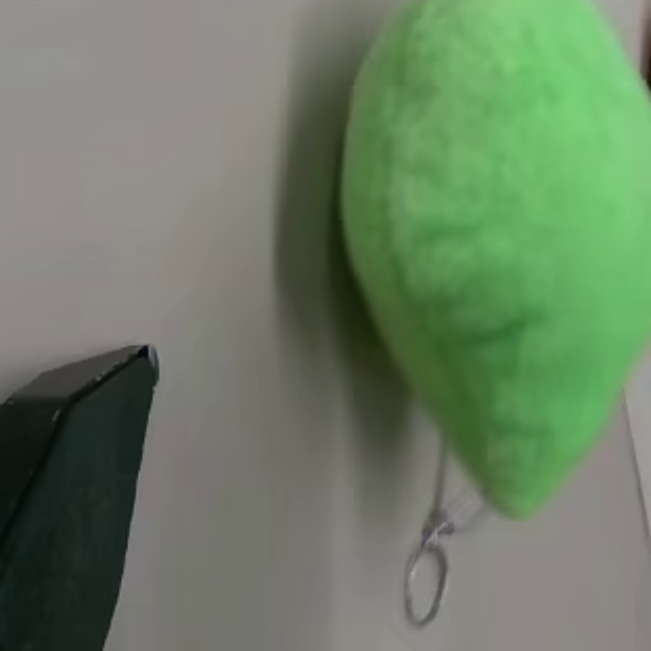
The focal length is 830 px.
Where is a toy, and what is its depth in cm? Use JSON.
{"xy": [511, 218], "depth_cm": 12.1}
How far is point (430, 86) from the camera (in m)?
0.119
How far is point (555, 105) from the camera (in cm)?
11.9
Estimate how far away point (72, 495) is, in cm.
7.3
